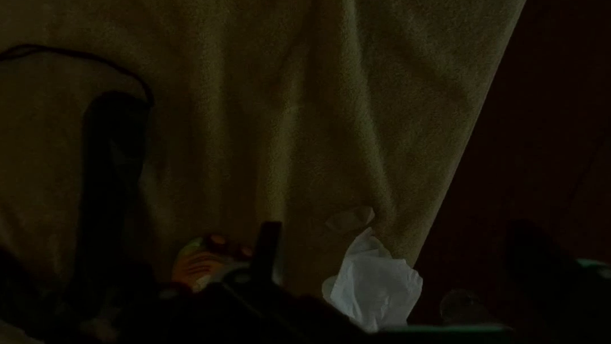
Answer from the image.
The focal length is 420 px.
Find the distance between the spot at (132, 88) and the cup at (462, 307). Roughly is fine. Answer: roughly 52 cm
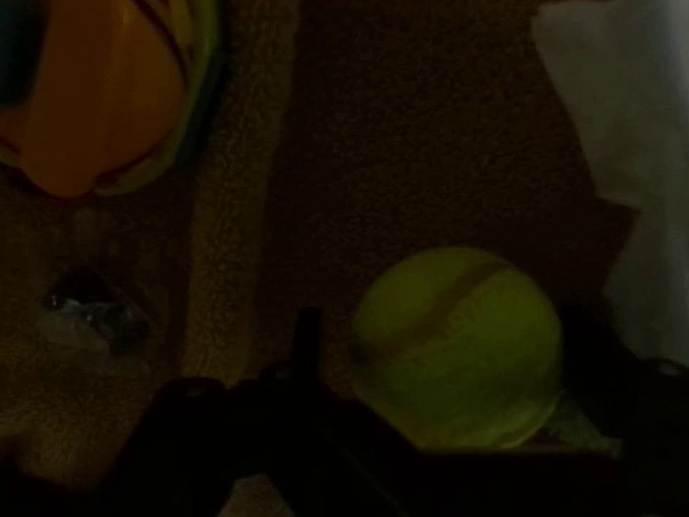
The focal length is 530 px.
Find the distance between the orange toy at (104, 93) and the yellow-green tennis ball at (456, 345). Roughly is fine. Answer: roughly 10 cm
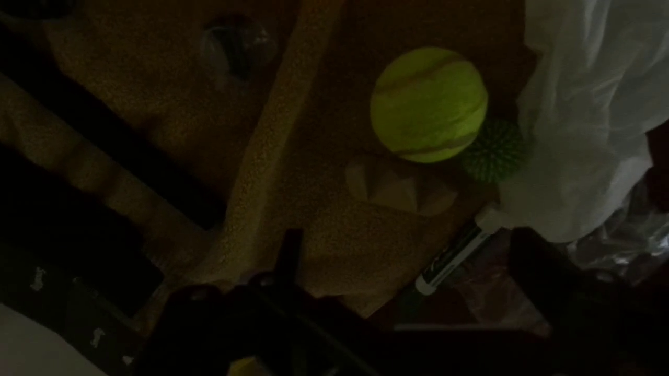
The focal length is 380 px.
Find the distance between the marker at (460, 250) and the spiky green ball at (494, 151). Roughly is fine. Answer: roughly 8 cm
